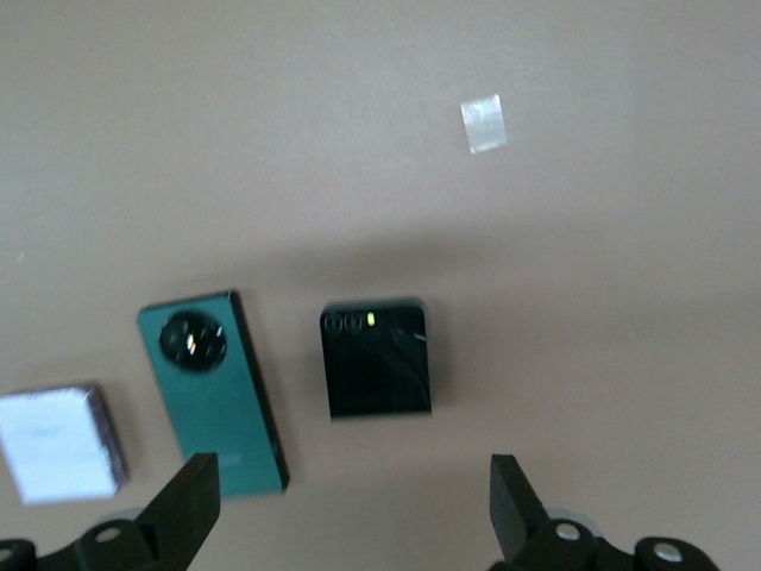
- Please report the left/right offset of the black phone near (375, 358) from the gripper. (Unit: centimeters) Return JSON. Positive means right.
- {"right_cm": 0.4}
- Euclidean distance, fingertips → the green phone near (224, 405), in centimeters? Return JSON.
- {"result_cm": 19.6}
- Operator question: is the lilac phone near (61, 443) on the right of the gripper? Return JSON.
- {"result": false}
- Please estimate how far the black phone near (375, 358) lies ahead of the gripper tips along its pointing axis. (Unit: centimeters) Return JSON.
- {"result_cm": 14.7}
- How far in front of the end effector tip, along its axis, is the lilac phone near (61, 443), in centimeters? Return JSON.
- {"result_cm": 16.6}
